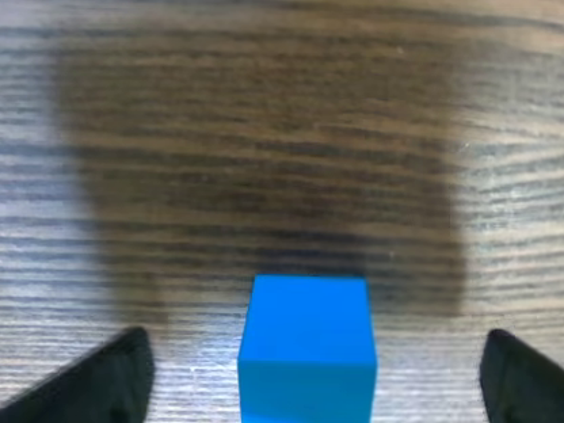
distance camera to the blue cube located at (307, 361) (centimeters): 8.0
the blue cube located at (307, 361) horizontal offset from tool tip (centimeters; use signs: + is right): -0.2
